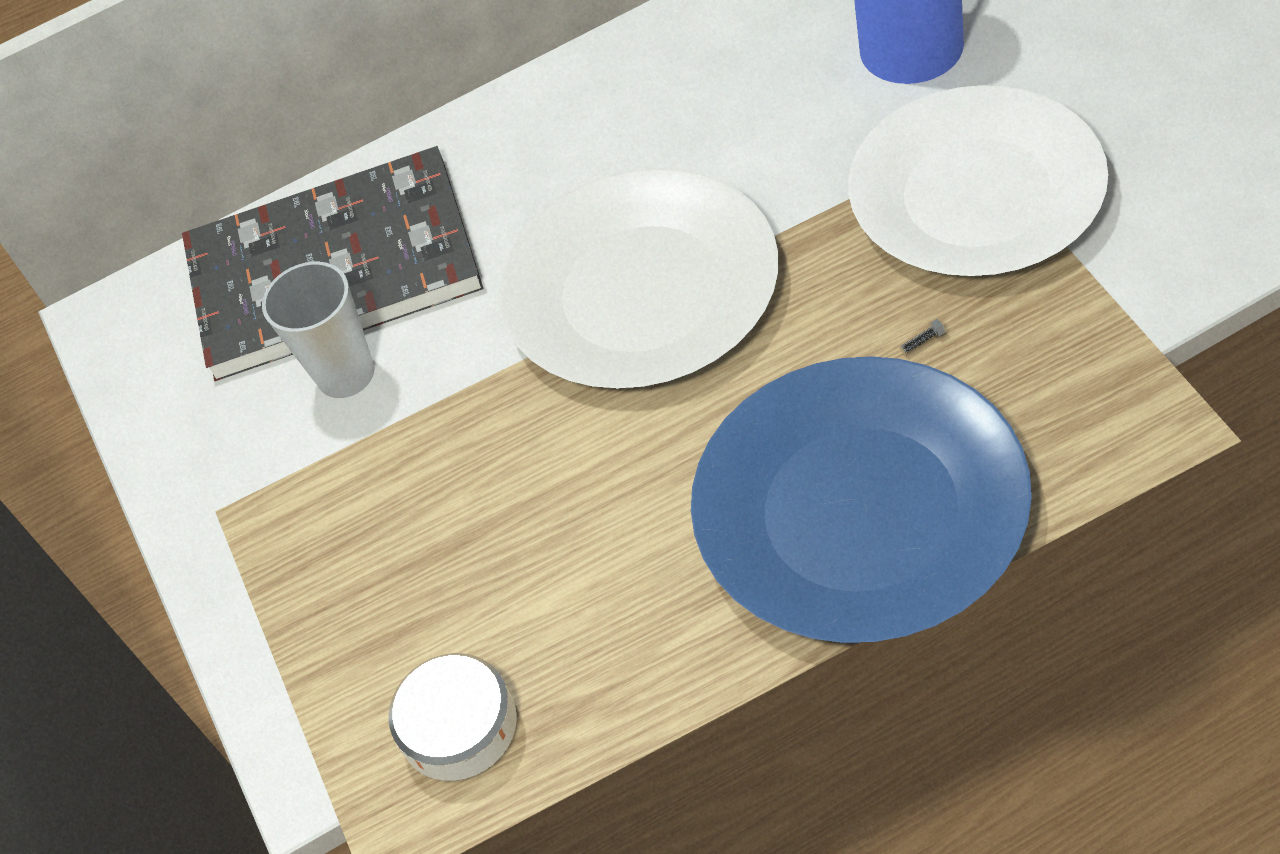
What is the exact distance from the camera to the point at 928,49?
1.504m

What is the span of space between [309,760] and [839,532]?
0.412m

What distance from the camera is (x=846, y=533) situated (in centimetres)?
128.2

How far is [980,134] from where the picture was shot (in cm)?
147.8

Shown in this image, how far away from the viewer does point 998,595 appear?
7.083ft

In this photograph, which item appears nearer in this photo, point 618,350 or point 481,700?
point 481,700

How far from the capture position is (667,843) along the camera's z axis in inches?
80.78

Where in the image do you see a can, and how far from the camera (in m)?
[452, 717], 1.218 m

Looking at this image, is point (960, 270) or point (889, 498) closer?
point (889, 498)

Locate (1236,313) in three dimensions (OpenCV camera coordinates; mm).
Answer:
(450, -86, 1340)

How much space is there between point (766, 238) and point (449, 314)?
270mm

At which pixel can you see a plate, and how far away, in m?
[638,278], 1.456 m

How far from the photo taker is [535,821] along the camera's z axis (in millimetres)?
2097

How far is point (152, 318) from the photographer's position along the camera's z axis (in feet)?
5.036

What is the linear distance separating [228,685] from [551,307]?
15.57 inches

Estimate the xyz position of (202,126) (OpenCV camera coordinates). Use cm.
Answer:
(-41.2, -28.3, 167.1)

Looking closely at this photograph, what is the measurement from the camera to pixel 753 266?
1427 mm

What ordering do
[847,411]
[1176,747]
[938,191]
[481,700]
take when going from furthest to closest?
1. [1176,747]
2. [938,191]
3. [847,411]
4. [481,700]

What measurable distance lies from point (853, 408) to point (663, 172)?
11.46 inches
